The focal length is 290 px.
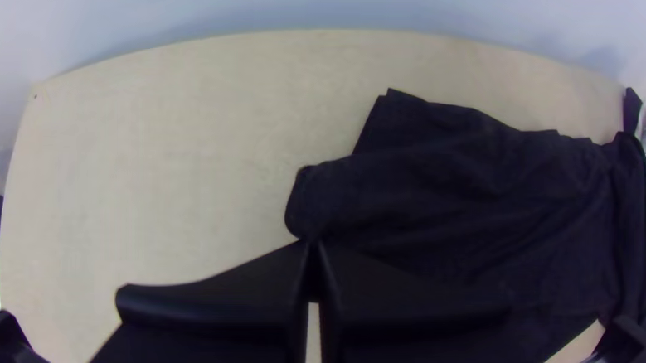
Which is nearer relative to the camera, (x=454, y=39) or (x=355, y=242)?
(x=355, y=242)

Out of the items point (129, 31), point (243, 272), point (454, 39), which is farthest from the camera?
point (454, 39)

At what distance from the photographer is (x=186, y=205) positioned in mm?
211

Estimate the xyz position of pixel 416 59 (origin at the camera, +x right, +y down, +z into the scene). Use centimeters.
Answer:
(10.0, -12.8, 27.2)

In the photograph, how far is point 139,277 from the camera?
0.190 m

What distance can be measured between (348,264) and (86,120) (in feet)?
1.036

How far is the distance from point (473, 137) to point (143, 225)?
296 millimetres

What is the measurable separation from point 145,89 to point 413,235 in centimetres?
28.6

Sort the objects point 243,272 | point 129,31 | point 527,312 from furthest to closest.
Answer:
point 129,31 > point 527,312 > point 243,272

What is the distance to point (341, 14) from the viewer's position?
0.286 metres

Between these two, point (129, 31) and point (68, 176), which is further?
point (129, 31)

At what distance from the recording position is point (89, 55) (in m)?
0.244

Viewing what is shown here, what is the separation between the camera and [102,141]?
0.221 metres

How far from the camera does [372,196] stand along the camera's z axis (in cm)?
21.2

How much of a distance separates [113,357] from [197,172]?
0.677 feet

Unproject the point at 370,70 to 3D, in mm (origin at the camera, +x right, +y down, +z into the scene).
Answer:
(47, -107, 261)

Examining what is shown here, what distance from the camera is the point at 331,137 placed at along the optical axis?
0.237 meters

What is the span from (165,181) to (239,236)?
8.1 centimetres

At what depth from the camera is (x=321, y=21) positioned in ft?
0.959

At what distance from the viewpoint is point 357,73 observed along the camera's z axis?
259 mm

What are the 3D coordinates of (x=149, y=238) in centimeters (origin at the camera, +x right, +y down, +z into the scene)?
(-14.1, 4.8, 20.0)

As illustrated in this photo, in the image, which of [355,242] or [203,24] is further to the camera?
[203,24]

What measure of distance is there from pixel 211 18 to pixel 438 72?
25.3 centimetres
